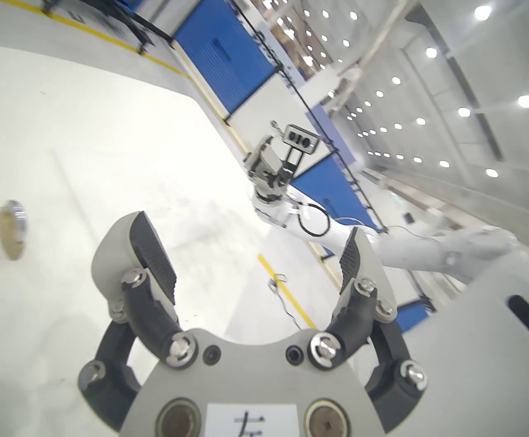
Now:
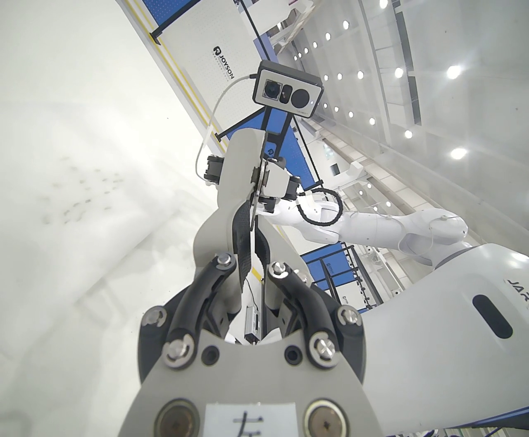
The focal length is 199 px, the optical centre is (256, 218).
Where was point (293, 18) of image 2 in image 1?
[344, 86]
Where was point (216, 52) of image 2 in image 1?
[273, 125]
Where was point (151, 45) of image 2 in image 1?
[222, 127]
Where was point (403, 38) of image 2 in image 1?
[460, 79]
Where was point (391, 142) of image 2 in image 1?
[472, 183]
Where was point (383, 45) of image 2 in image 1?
[440, 90]
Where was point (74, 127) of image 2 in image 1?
[162, 171]
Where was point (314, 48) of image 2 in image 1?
[367, 106]
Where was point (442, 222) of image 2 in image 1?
[483, 236]
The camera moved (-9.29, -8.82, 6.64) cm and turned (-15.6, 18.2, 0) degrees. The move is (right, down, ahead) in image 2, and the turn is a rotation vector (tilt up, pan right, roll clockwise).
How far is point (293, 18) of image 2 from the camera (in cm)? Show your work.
In image 1: (344, 86)
Lens distortion: too large to triangulate
Depth by eye ≈ 512.6 cm
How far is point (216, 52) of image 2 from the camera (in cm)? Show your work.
In image 1: (273, 125)
Lens distortion: too large to triangulate
Depth by eye ≈ 225.9 cm
